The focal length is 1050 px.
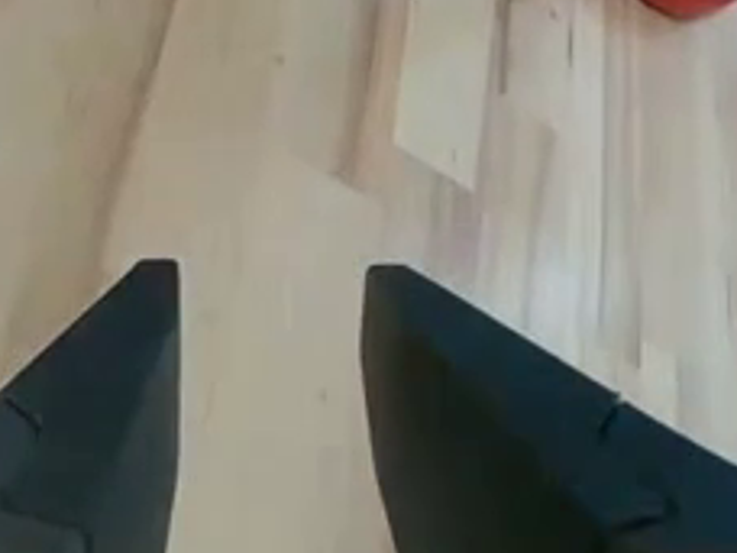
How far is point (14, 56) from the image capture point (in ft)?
0.88

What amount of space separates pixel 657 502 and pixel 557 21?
41.8 cm

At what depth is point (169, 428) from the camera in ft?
0.30

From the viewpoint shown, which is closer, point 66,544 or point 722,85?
point 66,544

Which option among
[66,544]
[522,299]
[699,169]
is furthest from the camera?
[699,169]

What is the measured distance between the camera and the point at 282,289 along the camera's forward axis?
1.034 ft

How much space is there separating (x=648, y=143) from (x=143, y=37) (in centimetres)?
25.9

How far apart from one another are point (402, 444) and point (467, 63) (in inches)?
12.94

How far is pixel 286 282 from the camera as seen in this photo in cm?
31.7

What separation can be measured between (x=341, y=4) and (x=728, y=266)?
0.23m

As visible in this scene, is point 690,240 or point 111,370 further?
point 690,240

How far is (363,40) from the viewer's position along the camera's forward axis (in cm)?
37.0

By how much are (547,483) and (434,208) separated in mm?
306

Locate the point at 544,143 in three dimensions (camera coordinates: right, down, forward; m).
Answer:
(0.067, -0.053, 0.429)

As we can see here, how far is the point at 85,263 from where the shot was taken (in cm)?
27.0

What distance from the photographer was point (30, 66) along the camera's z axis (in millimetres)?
272

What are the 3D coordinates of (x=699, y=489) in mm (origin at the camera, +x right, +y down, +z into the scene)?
(20, 13, 69)

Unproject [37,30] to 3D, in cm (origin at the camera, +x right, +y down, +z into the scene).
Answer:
(-9.1, -6.8, 27.7)

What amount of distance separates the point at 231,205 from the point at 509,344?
0.23 meters

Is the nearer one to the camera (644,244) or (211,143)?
(211,143)

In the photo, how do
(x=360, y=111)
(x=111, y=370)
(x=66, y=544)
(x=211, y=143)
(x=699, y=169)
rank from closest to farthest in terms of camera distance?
(x=66, y=544)
(x=111, y=370)
(x=211, y=143)
(x=360, y=111)
(x=699, y=169)

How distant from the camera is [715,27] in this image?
561 millimetres

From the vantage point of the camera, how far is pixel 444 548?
0.287ft
